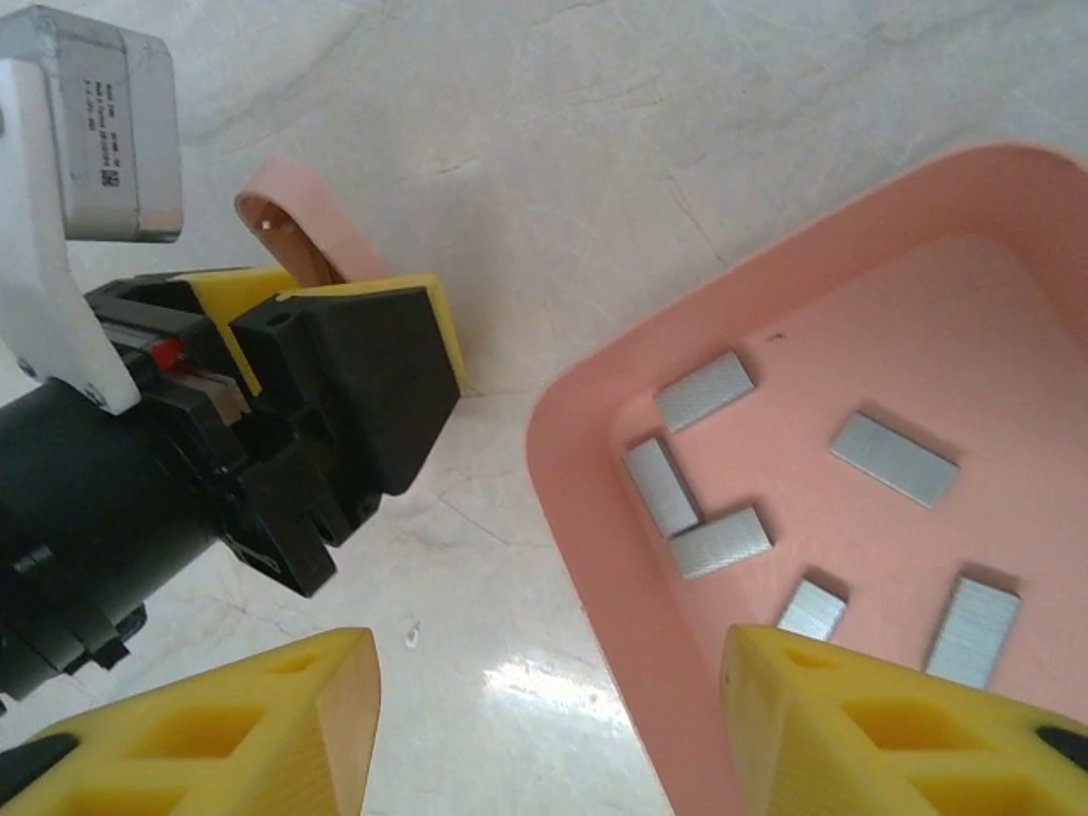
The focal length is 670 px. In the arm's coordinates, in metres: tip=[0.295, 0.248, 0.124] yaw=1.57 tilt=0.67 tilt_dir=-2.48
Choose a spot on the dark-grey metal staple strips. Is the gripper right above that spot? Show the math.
Dark-grey metal staple strips: pixel (723, 541)
Where the gripper would land: (709, 551)
Gap right in the picture ≈ 0.004 m
Gap up in the picture ≈ 0.003 m
Picture right, in the arm's axes = (cos(yaw), sin(yaw)) = (cos(1.57), sin(1.57)) = (0.001, 1.000)
Picture up, in the arm's axes = (-sin(yaw), cos(yaw)) = (-1.000, 0.001)
Move = gap right × picture right + gap up × picture up = 0.004 × (0.001, 1.000) + 0.003 × (-1.000, 0.001) = (-0.003, 0.004) m
Target = tip + move = (0.295, 0.248) + (-0.003, 0.004) = (0.292, 0.252) m
Distance to move = √((-0.003)² + 0.004²) = 0.005 m
Lined up (within 0.02 m)? 0.005 < 0.02, so yes
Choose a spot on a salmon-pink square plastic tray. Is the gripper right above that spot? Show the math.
Salmon-pink square plastic tray: pixel (587, 493)
Where the gripper would land: (709, 551)
Gap right in the picture ≈ -0.029 m
Gap up in the picture ≈ 0.017 m
Picture right, in the arm's axes = (cos(yaw), sin(yaw)) = (cos(1.57), sin(1.57)) = (0.001, 1.000)
Picture up, in the arm's axes = (-sin(yaw), cos(yaw)) = (-1.000, 0.001)
Move = gap right × picture right + gap up × picture up = -0.029 × (0.001, 1.000) + 0.017 × (-1.000, 0.001) = (-0.017, -0.029) m
Target = tip + move = (0.295, 0.248) + (-0.017, -0.029) = (0.278, 0.219) m
Distance to move = √((-0.017)² + (-0.029)²) = 0.034 m
Lined up (within 0.02 m)? 0.034 ≥ 0.02, so no
